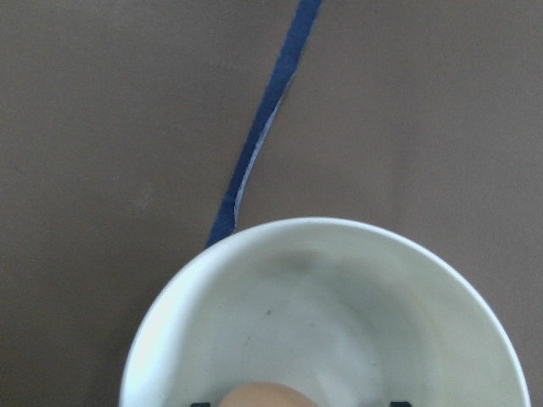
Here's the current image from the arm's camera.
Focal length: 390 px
[request] Guess how far the white bowl at x=322, y=287 is from the lens. Give it in cm. Reply in plain English.
[reply] 16.1 centimeters or so.
[request] How far is the point at x=23, y=138 from where the picture was taken in cm? Reply in plain English.
[reply] Somewhere near 18.8 centimeters.
[request] So how far away from us is the point at x=169, y=175 in this picture in cm? Reply in plain English.
[reply] About 17.9 centimeters.
[request] What's the spatial distance between the white bowl at x=322, y=287 and the point at x=23, y=138 in cm? Reply in plain English.
[reply] I get 15.7 centimeters.
